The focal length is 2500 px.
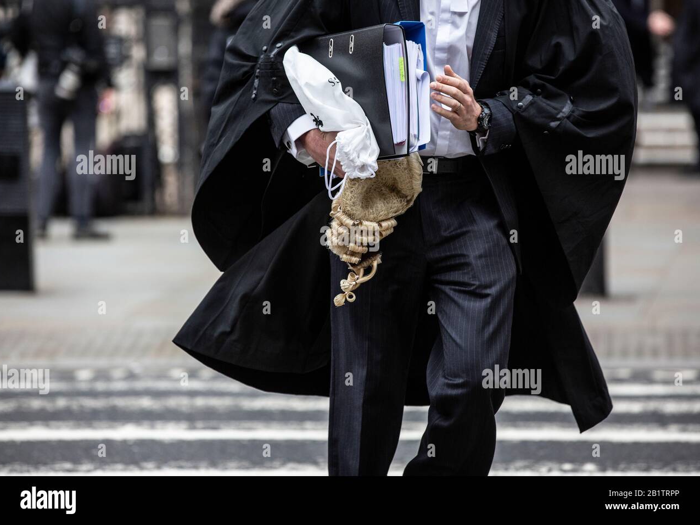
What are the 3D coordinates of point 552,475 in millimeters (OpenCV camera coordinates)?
(815, 858, 10063)

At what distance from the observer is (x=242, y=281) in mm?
7480

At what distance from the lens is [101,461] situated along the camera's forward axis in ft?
35.0

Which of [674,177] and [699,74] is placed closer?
[699,74]

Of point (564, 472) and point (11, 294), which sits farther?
point (11, 294)

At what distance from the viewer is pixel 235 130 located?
696cm

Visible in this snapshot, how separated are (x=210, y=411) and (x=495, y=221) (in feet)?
19.3

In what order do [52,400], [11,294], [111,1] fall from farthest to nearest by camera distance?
[111,1], [11,294], [52,400]

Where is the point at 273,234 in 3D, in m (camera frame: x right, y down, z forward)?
(-0.23, -0.08, 7.47)

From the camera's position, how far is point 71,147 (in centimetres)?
3066

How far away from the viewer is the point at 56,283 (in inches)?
768

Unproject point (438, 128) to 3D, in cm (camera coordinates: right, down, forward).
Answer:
(24, -36, 672)

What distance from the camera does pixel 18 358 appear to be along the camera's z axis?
1465 centimetres

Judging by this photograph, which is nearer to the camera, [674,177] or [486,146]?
[486,146]

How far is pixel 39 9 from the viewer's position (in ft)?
77.2

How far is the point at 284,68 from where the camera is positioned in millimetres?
6660

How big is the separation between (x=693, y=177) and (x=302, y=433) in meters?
21.4

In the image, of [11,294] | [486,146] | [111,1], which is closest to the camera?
[486,146]

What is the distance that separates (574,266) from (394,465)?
371 cm

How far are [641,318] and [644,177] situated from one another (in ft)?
56.8

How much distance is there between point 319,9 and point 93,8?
17411 mm

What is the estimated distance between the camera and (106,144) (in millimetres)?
30797

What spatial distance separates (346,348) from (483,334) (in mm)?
505
